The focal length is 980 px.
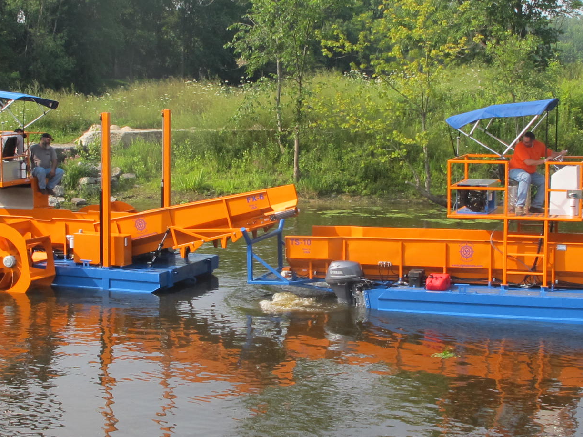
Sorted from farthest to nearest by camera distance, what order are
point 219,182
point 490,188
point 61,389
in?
point 219,182 → point 490,188 → point 61,389

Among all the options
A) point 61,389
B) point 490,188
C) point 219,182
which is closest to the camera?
point 61,389

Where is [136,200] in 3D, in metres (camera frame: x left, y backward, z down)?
(3.86, -24.40, -0.44)

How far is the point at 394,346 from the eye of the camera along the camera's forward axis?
41.7 feet

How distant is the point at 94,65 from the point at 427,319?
6102 centimetres

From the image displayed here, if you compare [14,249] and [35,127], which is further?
[35,127]

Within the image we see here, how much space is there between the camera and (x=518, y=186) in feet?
44.8

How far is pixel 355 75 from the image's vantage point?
29.0m

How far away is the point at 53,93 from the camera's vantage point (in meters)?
49.4

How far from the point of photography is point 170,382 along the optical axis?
1112cm

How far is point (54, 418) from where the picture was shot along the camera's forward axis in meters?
9.81

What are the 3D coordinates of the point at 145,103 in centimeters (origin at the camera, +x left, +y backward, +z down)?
(479, -3211, -377)

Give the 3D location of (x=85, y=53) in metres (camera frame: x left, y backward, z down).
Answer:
(14.94, -71.25, -11.98)

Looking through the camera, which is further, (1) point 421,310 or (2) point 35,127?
(2) point 35,127

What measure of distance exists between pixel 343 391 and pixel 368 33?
16675 mm

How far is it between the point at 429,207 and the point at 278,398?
49.7ft

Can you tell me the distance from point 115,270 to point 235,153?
12.4 meters

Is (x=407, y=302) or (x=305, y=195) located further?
(x=305, y=195)

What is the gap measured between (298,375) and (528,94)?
58.4ft

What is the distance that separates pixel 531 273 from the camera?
1407cm

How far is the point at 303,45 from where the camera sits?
84.9 feet

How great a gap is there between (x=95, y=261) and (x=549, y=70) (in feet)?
64.2

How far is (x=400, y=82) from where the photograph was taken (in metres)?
26.3
